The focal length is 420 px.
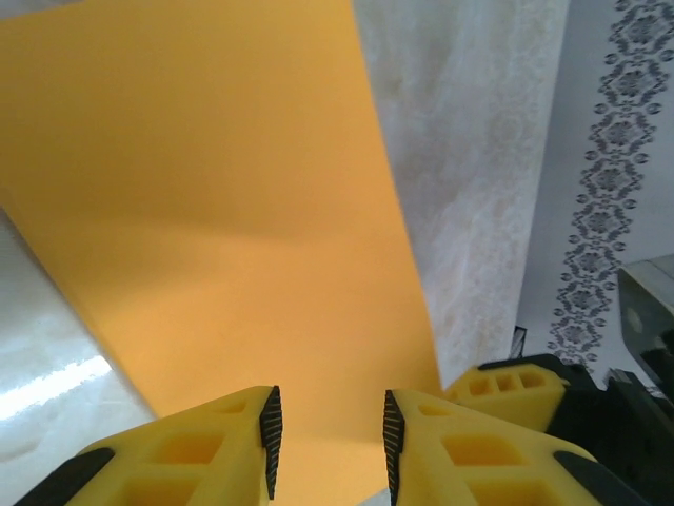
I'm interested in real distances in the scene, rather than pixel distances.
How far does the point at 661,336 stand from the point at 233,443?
0.526ft

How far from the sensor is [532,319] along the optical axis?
0.66 m

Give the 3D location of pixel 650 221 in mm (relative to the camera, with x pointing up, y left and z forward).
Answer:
(45, -414, 529)

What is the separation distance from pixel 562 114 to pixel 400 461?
1.983 feet

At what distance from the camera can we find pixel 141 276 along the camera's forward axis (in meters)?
0.12

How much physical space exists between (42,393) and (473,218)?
1.057 ft

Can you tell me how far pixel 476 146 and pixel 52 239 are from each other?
299mm

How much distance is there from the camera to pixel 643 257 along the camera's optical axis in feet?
1.79

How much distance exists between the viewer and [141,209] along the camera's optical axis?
111 mm

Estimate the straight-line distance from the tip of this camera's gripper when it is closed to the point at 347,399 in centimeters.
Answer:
7.2

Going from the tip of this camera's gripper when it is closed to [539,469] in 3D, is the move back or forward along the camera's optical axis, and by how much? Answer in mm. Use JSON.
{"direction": "back", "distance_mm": 34}

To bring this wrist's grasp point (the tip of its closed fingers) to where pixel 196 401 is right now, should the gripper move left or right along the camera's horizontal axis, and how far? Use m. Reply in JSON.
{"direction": "left", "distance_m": 0.045}

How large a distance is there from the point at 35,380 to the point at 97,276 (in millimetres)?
30

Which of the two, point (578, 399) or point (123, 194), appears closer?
point (123, 194)

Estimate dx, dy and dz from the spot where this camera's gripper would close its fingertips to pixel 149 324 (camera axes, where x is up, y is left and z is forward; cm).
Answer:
(1.4, 5.4, 2.7)

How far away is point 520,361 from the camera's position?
0.20 m

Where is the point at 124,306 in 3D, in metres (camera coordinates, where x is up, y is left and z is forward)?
(-0.014, 0.058, 0.116)

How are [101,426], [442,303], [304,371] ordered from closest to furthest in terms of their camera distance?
[101,426]
[304,371]
[442,303]

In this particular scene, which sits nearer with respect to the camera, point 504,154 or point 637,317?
point 637,317

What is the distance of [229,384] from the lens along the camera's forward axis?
139mm

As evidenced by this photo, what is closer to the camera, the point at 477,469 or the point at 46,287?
the point at 477,469

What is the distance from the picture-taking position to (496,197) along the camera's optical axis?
39.4cm

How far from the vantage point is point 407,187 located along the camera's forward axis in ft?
0.80

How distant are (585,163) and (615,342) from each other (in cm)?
26.2

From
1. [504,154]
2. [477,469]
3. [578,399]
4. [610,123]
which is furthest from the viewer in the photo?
[610,123]

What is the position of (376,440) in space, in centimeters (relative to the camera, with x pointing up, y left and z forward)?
(-7.8, -2.0, 17.5)

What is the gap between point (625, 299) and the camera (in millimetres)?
164
